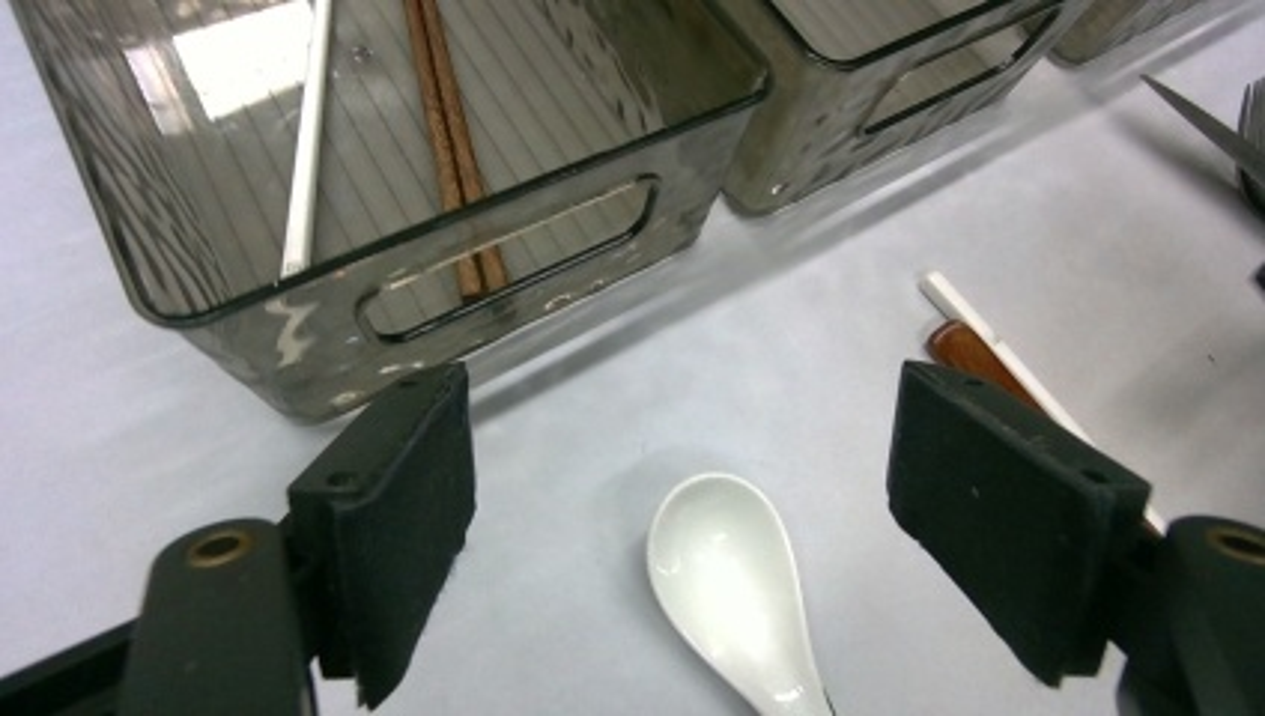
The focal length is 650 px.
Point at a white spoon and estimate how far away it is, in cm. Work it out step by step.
Pixel: (732, 574)
Opposite edges: (671, 617), (801, 585)
Size in the image = sqrt((801 - 671)**2 + (617 - 585)**2) = 134 px
Real size ~ 3.9 cm
Distance = focal length * real size / size in the image = 650 * 3.9 / 134 = 18.9 cm
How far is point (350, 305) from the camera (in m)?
0.146
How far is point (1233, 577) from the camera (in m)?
0.058
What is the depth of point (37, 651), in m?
0.165
